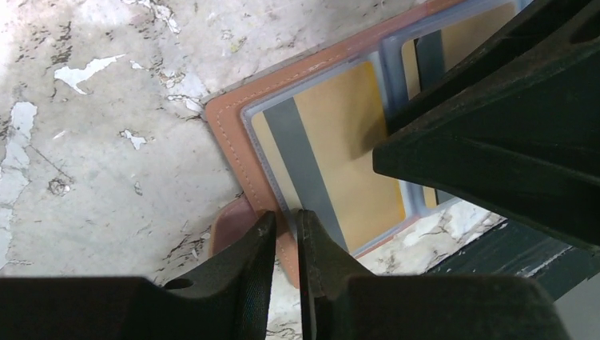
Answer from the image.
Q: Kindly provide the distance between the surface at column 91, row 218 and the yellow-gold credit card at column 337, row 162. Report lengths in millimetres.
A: 98 mm
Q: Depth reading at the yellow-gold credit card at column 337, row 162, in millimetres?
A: 149 mm
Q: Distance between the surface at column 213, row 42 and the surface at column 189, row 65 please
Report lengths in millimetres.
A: 12 mm
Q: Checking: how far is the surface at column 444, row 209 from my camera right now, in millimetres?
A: 191 mm
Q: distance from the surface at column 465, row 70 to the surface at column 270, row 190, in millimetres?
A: 87 mm
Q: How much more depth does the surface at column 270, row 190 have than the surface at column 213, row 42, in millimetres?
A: 24 mm
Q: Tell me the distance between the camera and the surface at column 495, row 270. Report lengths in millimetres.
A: 243 mm
